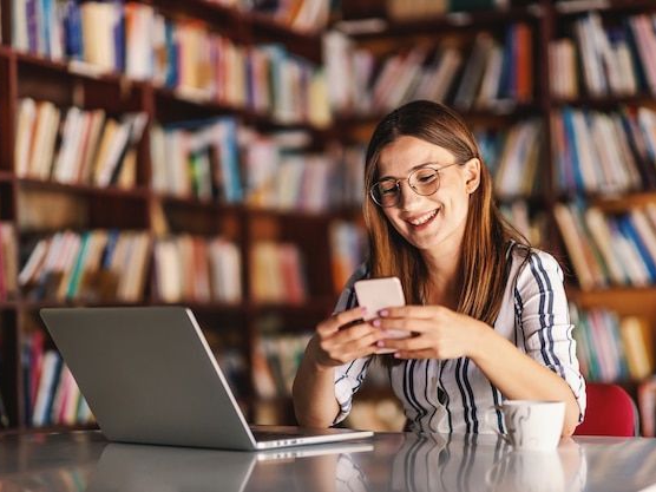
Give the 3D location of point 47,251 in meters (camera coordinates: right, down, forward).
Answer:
(-0.88, 0.02, 3.33)

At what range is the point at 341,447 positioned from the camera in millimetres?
1528

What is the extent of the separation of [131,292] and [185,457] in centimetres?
219

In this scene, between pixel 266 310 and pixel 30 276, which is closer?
pixel 30 276

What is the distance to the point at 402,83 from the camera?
4401 mm

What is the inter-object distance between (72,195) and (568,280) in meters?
1.86

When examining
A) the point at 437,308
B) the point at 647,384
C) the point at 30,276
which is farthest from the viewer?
the point at 647,384

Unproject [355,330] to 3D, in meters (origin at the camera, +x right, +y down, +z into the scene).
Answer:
(0.04, 0.13, 1.62)

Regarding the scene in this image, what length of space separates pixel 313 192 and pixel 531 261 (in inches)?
102

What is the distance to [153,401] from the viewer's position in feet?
5.15

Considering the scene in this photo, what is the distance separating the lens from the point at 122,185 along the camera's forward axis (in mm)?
3605

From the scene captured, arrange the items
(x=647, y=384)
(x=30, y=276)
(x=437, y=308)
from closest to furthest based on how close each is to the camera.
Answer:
(x=437, y=308) < (x=30, y=276) < (x=647, y=384)

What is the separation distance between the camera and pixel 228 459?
144 cm

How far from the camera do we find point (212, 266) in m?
4.03

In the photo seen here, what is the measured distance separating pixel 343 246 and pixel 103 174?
1.28m

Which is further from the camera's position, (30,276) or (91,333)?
(30,276)

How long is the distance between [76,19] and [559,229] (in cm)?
192

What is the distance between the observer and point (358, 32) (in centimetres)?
455

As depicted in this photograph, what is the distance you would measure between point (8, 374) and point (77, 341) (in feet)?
5.53

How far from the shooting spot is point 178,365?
148 cm

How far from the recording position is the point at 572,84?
160 inches

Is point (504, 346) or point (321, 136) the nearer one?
point (504, 346)

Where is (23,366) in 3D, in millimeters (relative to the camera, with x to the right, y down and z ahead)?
(-921, 363, 3212)
